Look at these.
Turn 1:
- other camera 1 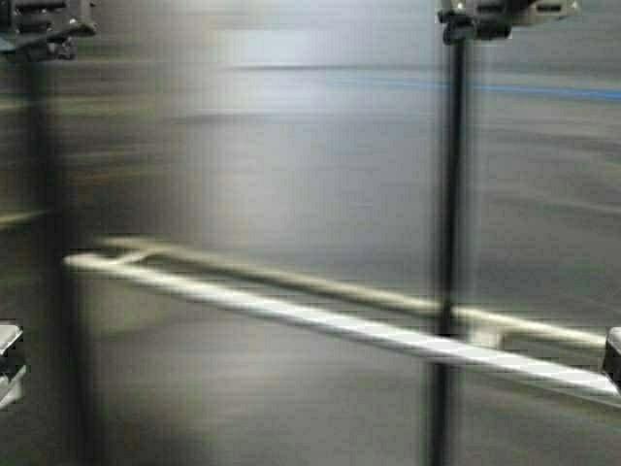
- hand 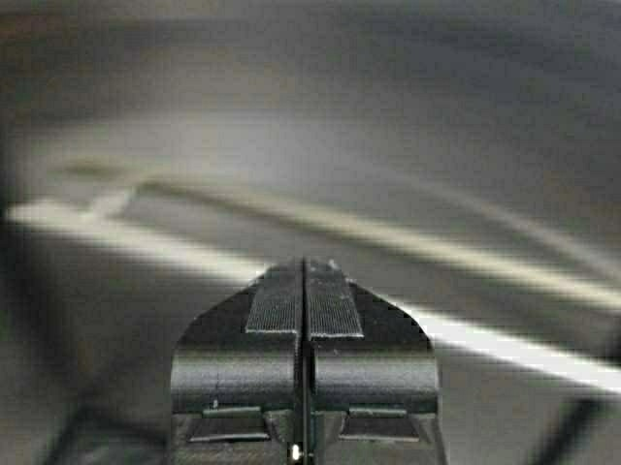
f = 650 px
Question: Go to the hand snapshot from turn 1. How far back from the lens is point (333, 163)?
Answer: Along the camera's viewing axis, point (333, 163) is 42.7 cm out.

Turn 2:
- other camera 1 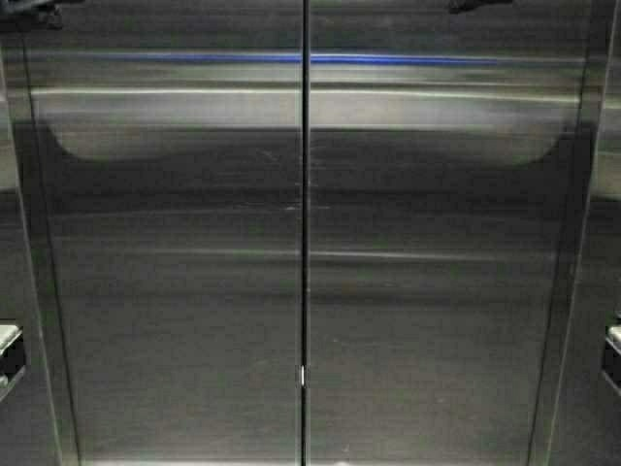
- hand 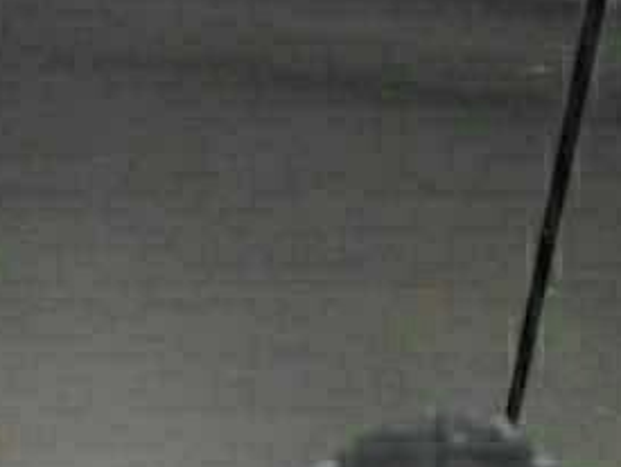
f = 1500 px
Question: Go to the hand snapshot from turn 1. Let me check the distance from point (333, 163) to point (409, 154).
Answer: The direct distance between point (333, 163) and point (409, 154) works out to 5.0 cm.

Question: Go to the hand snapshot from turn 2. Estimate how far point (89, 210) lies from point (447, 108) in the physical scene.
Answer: Between point (447, 108) and point (89, 210), the distance is 24.0 cm.

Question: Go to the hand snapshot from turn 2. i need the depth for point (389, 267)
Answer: Looking through the camera, point (389, 267) is about 102.5 cm away.

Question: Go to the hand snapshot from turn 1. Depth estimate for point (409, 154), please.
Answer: The depth of point (409, 154) is 42.7 cm.

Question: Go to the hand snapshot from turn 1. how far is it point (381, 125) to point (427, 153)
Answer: Point (381, 125) and point (427, 153) are 3.6 cm apart.

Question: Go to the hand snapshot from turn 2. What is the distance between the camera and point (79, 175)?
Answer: From where the picture was taken, point (79, 175) is about 97.5 cm away.

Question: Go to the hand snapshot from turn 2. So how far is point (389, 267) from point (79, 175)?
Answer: The estimated distance from point (79, 175) to point (389, 267) is 21.2 cm.

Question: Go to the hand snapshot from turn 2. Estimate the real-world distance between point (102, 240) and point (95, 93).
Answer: distance from point (102, 240) to point (95, 93) is roughly 11.1 cm

